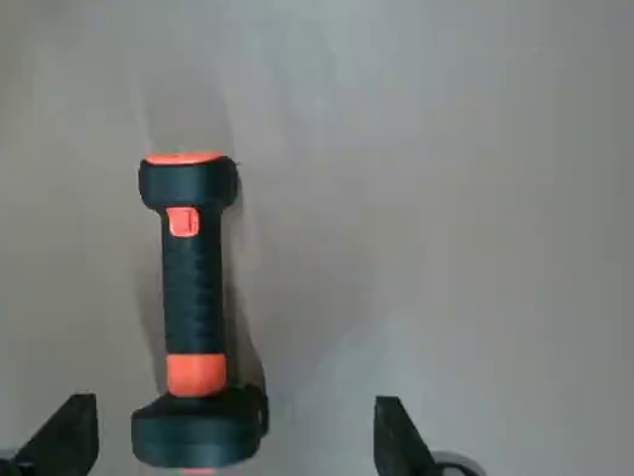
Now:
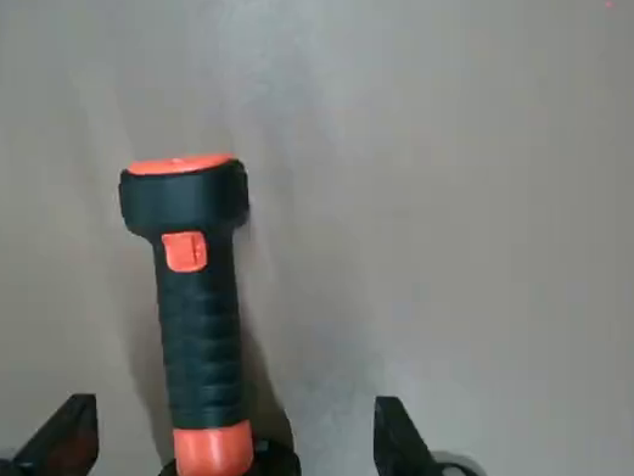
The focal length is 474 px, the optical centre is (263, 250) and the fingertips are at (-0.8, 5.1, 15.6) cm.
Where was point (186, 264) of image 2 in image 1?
[184, 231]
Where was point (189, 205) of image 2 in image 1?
[188, 187]
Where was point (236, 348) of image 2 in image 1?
[217, 296]
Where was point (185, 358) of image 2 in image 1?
[179, 299]
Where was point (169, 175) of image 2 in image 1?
[175, 166]
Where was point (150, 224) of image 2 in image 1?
[159, 200]
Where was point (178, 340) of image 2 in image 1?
[175, 286]
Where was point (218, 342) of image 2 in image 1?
[204, 291]
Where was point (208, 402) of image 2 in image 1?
[194, 333]
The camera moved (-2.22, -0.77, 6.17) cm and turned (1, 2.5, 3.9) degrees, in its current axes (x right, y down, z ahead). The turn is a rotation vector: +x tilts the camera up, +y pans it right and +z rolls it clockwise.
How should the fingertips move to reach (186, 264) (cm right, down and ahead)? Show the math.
In image 1: (184, 231)
Lens distortion: small
Corrected for the turn = (184, 231) rotated by (-1, -2.5, -3.9) degrees = (162, 245)
Disparity in x = 162 − 186 = -24 px
Pixels from centre = 162 − 263 = -101 px
Depth = (focal length × move right − pixels from centre × move ahead) / disparity = (474 × (-2.22) − (-101) × 6.17) / (-24) = (-1052.28 − (-623.17)) / (-24) = -429.11 / (-24) = 17.9 cm
Right of the camera = (x − centre x) × depth / focal length = (186 − 263) × 17.9 / 474 = -2.9 cm
Down from the camera = (y − centre y) × depth / focal length = (264 − 250) × 17.9 / 474 = 0.5 cm
Offset = (right, down, depth) − fingertips = (-2.9, 0.5, 17.9) − (-0.8, 5.1, 15.6) = (-2.1, -4.6, 2.3) cm
If I closed now, would that point be between the fingertips? no
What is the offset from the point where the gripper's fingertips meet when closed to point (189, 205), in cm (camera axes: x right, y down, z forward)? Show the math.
In image 1: (188, 187)
Lens distortion: small
Corrected for the turn = (188, 187) rotated by (-1, -2.5, -3.9) degrees = (163, 201)
Disparity in x = 163 − 189 = -26 px
Pixels from centre = 163 − 263 = -100 px
Depth = (focal length × move right − pixels from centre × move ahead) / disparity = (474 × (-2.22) − (-100) × 6.17) / (-26) = (-1052.28 − (-617)) / (-26) = -435.28 / (-26) = 16.7 cm
Right of the camera = (x − centre x) × depth / focal length = (189 − 263) × 16.7 / 474 = -2.6 cm
Down from the camera = (y − centre y) × depth / focal length = (205 − 250) × 16.7 / 474 = -1.6 cm
Offset = (right, down, depth) − fingertips = (-2.6, -1.6, 16.7) − (-0.8, 5.1, 15.6) = (-1.8, -6.7, 1.1) cm
If I closed now, would that point be between the fingertips? no
